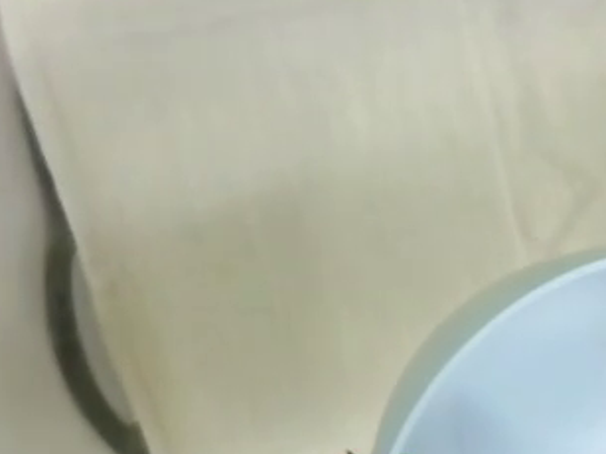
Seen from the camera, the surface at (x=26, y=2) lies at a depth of 29.9 cm.
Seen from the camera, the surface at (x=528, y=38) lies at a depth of 34.1 cm.
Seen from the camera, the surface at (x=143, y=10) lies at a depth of 30.0 cm.
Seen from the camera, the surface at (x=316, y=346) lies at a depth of 33.7 cm.
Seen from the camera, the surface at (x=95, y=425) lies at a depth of 32.5 cm.
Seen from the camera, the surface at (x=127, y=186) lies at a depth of 31.4 cm.
